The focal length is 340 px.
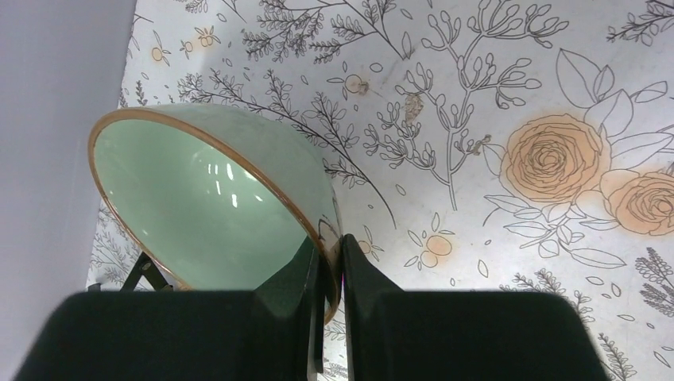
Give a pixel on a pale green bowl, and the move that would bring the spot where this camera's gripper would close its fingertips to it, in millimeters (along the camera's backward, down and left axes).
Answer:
(207,198), offset (-32, -16, 68)

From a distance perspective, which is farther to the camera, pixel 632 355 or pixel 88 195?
pixel 88 195

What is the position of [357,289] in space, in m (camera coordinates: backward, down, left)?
(-0.084, 0.024, -0.005)

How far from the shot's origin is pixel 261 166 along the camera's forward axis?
0.11 metres

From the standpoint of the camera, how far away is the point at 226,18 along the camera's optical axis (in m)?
0.19

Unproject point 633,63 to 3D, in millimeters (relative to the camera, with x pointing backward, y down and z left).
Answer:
(-126, -49, -110)

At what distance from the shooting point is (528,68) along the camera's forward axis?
13.9cm

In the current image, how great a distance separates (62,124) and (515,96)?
12.21 inches

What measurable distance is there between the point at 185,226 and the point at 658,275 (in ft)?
0.72

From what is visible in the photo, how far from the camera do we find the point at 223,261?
0.19 m

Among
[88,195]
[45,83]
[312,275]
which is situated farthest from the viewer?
[88,195]

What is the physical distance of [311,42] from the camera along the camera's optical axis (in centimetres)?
17.2

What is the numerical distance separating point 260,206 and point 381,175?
6.6 centimetres

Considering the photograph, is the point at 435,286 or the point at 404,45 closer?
the point at 404,45

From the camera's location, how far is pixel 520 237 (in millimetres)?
161

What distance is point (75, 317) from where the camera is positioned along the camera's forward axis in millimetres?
33

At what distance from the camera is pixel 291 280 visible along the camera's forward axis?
0.09 metres
